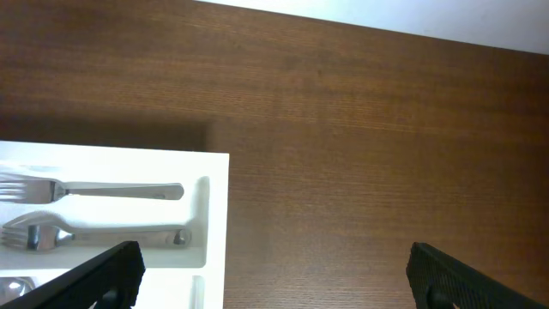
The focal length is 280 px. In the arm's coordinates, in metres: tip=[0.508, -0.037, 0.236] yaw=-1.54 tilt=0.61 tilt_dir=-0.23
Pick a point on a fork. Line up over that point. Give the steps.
Fork: at (31, 190)
Spot straight below the gripper: (235, 214)
Gap right in the image: about -0.218 m
Gap up in the image: about 0.025 m
Image right, in the arm's axes = (cos(yaw), sin(yaw)) = (cos(-1.54), sin(-1.54)) = (0.031, -1.000)
Image up, in the arm's axes = (-sin(yaw), cos(yaw)) = (1.000, 0.031)
Move = gap right * image right + gap up * image up = -0.218 * (0.031, -1.000) + 0.025 * (1.000, 0.031) = (0.018, 0.219) m
New position = tip + move = (0.508, -0.037) + (0.018, 0.219) = (0.526, 0.182) m
Length of the move = sqrt(0.018^2 + 0.219^2) = 0.220 m
Already lined up (within 0.02 m)? 0.220 >= 0.02, so no
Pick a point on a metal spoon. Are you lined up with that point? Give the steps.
Metal spoon: at (15, 286)
Spot straight below the gripper: (235, 214)
Gap right in the image: about -0.218 m
Gap up in the image: about -0.071 m
Image right, in the arm's axes = (cos(yaw), sin(yaw)) = (cos(-1.54), sin(-1.54)) = (0.031, -1.000)
Image up, in the arm's axes = (-sin(yaw), cos(yaw)) = (1.000, 0.031)
Move = gap right * image right + gap up * image up = -0.218 * (0.031, -1.000) + (-0.071) * (1.000, 0.031) = (-0.078, 0.216) m
New position = tip + move = (0.508, -0.037) + (-0.078, 0.216) = (0.430, 0.179) m
Length of the move = sqrt((-0.078)^2 + 0.216^2) = 0.230 m
Lined up (within 0.02 m)? 0.230 >= 0.02, so no
